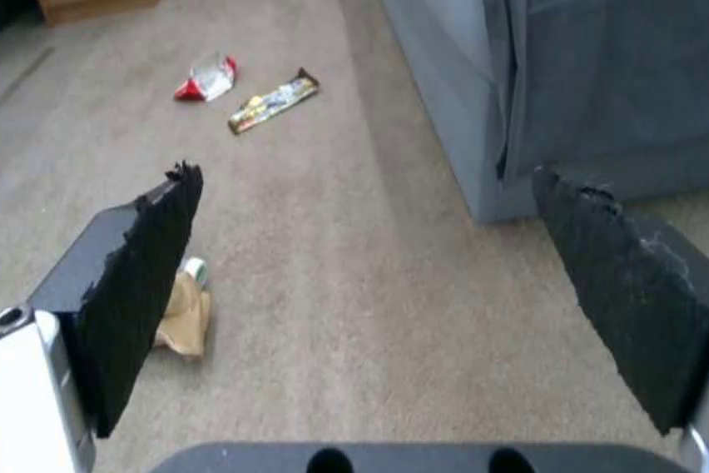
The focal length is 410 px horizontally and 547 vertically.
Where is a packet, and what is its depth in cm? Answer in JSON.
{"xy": [205, 78], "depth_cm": 96.6}
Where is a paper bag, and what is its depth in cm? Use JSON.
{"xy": [183, 315], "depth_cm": 49.4}
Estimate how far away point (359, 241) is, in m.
0.60
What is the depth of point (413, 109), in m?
0.82
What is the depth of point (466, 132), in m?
0.57
